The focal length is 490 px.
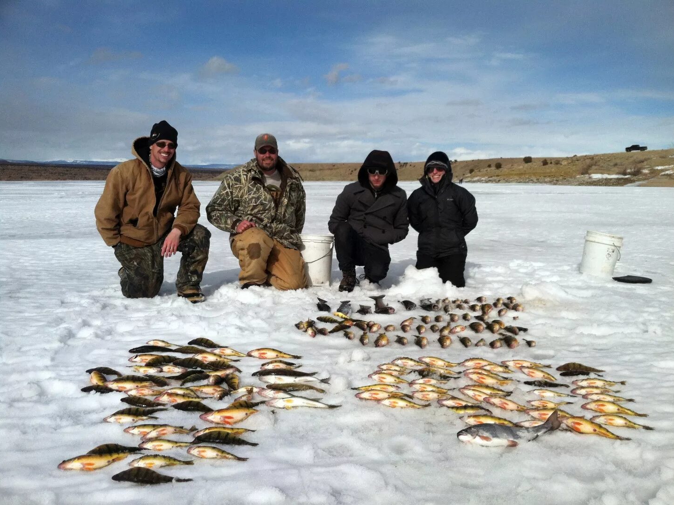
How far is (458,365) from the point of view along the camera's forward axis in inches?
155

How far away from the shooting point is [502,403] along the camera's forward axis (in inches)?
125

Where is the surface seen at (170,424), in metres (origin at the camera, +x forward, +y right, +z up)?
(2.84, -0.97, -1.00)

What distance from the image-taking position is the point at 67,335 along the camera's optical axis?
432 cm

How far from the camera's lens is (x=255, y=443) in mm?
2670

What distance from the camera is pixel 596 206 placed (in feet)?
63.6

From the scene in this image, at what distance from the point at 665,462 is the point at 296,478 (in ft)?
6.13

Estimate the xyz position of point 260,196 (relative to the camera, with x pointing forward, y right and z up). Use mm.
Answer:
(5867, -910, 676)

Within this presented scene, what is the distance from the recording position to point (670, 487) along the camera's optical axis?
2.25 meters

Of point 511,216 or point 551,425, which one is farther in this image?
point 511,216

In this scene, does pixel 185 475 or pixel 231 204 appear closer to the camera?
pixel 185 475

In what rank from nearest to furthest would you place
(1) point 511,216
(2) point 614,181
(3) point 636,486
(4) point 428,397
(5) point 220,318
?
(3) point 636,486
(4) point 428,397
(5) point 220,318
(1) point 511,216
(2) point 614,181

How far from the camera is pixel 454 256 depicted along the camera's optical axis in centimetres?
643

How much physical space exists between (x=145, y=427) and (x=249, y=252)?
10.5ft

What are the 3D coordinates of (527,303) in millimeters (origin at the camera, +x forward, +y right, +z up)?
(5782, 2246, -604)

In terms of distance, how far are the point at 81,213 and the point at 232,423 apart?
16.7m

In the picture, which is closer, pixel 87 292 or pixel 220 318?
pixel 220 318

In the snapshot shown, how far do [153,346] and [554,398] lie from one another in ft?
10.2

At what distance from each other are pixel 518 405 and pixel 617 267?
6.02 meters

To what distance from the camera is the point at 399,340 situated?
4.49 metres

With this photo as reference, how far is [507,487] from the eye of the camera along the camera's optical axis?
2.31 m

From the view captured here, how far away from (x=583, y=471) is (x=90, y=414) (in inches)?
109

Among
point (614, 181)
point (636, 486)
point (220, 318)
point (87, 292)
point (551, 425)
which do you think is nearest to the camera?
point (636, 486)
